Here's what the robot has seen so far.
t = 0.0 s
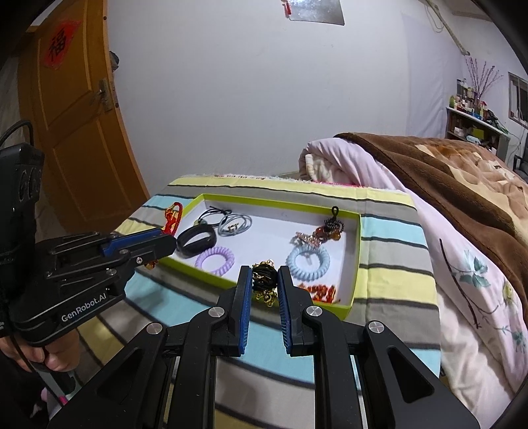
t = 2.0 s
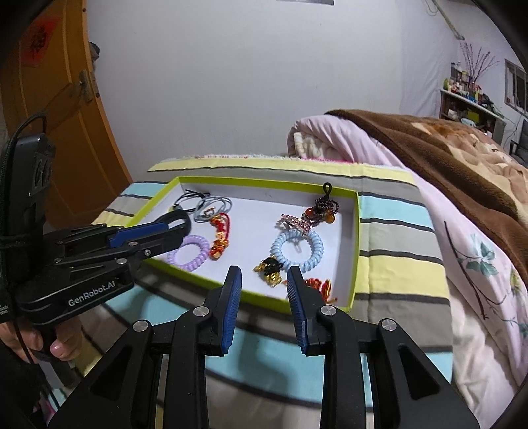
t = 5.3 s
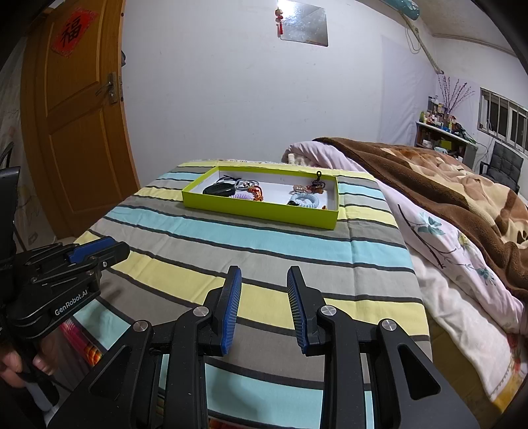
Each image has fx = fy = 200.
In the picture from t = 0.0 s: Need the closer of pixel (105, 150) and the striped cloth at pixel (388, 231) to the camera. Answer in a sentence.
The striped cloth at pixel (388, 231) sits closer.

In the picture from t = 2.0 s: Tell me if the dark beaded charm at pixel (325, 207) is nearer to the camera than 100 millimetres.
Nope

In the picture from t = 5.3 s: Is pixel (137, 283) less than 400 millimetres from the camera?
Yep

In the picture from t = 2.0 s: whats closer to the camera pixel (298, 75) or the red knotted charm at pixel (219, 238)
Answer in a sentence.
It looks like the red knotted charm at pixel (219, 238) is nearer.

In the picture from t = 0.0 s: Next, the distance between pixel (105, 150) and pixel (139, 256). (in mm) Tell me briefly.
About 1087 millimetres.

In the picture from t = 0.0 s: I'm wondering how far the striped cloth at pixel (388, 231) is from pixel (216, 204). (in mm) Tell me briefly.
Best guess: 298 millimetres.

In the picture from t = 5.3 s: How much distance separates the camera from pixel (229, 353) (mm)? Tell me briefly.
154 millimetres or so.

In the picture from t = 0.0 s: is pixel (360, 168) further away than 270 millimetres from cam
Yep

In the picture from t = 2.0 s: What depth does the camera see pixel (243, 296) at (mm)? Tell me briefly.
About 163 millimetres.

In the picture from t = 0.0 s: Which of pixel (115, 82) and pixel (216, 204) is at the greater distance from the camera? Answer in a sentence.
I'd go with pixel (115, 82).

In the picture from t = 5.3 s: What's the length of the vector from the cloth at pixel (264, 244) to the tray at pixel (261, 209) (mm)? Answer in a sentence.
The distance is about 64 millimetres.

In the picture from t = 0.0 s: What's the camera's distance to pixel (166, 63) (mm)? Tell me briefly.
832 millimetres or so.

